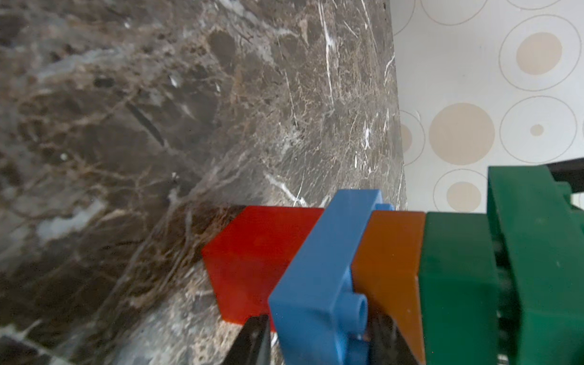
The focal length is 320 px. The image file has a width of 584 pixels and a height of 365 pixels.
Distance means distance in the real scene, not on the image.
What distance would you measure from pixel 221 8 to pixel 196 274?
9.9 cm

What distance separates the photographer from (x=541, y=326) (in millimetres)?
70

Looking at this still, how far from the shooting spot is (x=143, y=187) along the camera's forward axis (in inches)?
4.02

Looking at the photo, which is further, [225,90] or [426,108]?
[426,108]

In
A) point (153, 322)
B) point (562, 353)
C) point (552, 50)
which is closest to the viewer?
point (562, 353)

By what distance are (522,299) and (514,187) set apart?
0.04 meters

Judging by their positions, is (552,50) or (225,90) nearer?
(225,90)

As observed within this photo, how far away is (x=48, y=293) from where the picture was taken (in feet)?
0.27

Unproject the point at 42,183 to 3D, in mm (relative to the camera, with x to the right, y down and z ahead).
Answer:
(-57, 0, 79)

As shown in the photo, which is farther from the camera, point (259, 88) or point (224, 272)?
point (259, 88)

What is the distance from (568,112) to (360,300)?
56.9 cm

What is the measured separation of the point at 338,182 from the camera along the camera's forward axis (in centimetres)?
25.2

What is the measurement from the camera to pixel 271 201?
16.5 cm

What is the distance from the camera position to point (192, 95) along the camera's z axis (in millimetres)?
118

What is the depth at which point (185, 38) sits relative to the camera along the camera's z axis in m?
0.12

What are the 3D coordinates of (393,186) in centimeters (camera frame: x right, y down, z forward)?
(14.5, 0.4, 44.6)

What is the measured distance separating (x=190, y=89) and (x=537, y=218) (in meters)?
0.12

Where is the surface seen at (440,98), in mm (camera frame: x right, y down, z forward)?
(260, -138, 530)

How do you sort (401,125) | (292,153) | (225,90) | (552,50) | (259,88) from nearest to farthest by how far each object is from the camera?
1. (225,90)
2. (259,88)
3. (292,153)
4. (552,50)
5. (401,125)

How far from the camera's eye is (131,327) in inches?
3.94

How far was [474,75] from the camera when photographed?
494 mm

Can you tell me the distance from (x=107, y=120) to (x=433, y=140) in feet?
1.86
